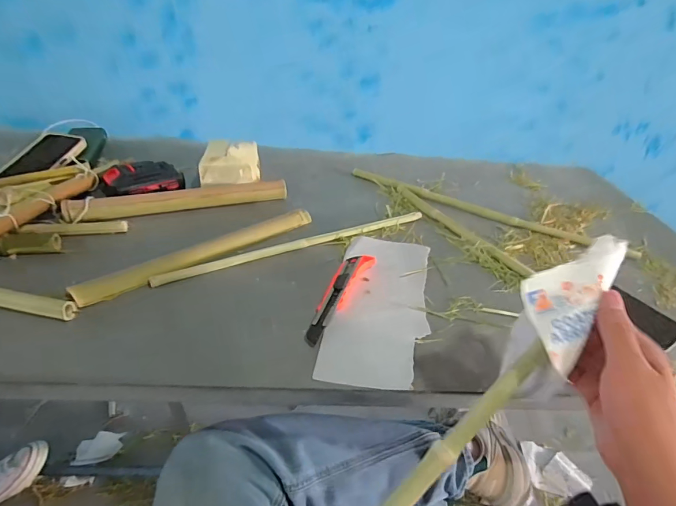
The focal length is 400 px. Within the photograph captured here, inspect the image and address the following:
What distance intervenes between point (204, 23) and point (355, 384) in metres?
1.118

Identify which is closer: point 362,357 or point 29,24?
point 362,357

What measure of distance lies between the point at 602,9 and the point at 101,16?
55.02 inches

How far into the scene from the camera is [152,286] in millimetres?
510

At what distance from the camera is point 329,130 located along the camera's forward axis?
50.56 inches

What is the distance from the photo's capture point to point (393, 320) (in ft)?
1.562

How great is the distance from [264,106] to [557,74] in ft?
2.986

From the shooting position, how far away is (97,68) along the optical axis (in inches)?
48.39

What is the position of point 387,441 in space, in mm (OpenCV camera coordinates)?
(71, 270, 551)

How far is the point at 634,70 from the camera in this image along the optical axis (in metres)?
1.201

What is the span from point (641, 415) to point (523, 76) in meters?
1.236

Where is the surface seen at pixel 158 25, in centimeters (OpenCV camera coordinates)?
(-48.4, -61.9, 115.3)

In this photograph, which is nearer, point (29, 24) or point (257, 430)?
point (257, 430)

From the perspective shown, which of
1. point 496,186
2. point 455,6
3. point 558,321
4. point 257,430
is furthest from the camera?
point 455,6

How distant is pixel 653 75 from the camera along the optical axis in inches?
47.15

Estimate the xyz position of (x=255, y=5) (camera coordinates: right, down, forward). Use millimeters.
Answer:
(-215, -659, 1115)

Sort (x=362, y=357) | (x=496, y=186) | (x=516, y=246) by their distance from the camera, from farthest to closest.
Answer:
(x=496, y=186), (x=516, y=246), (x=362, y=357)

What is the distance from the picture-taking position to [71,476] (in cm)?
100.6

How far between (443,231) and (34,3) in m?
1.262

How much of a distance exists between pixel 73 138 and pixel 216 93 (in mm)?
535

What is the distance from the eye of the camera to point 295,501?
1.489 ft

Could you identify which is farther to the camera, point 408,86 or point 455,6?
point 408,86

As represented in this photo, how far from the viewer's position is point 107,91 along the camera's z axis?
125.8 cm
